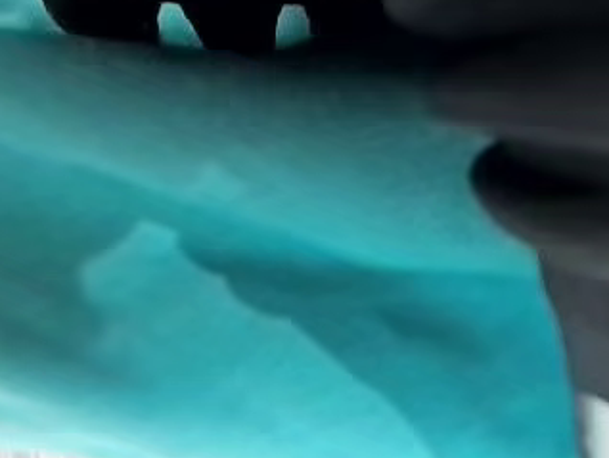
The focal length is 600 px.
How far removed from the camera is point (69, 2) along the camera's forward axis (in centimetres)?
8.0

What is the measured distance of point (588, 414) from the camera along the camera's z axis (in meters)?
0.080

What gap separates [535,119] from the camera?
0.060 metres

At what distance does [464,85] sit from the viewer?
0.065 meters

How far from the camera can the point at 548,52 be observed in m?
0.058

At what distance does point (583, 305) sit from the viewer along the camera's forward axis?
0.230 ft

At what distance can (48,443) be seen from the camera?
11.2 centimetres

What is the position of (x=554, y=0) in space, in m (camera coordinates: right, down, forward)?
(0.023, -0.021, 0.056)

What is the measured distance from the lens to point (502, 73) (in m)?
0.061

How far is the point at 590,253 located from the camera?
6.4 centimetres
